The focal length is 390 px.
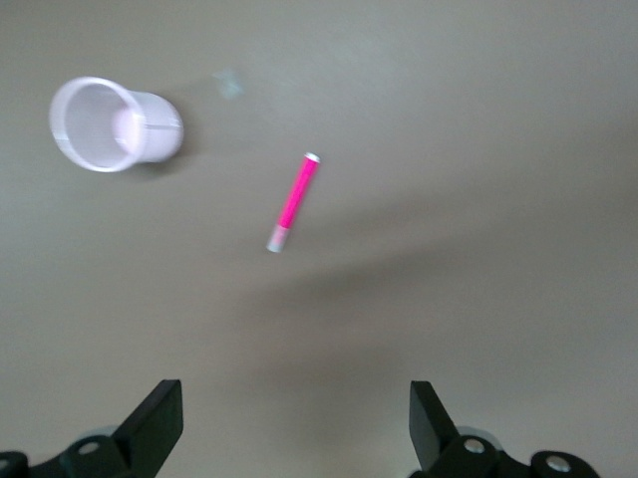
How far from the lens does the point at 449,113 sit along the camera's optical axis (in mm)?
441

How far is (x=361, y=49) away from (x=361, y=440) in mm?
521

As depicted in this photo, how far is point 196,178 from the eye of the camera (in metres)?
0.482

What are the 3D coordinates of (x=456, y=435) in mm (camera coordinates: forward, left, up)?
(114, -40, -57)

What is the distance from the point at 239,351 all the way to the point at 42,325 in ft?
0.936

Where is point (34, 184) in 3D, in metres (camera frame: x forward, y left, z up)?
(0.490, 0.368, 0.075)

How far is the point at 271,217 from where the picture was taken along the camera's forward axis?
19.17 inches

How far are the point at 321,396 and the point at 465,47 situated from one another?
484 millimetres

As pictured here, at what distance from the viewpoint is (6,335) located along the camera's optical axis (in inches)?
21.79

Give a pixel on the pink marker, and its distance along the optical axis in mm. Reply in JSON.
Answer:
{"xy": [294, 202], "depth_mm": 471}

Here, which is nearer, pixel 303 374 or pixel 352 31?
pixel 352 31

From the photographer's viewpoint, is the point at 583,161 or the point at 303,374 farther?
the point at 303,374

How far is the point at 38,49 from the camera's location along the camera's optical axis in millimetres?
448

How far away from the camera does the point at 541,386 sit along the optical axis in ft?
1.730

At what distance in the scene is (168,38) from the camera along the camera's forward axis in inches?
17.26

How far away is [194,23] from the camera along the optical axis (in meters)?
0.434

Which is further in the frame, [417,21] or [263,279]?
[263,279]

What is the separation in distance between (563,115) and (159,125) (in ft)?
1.463
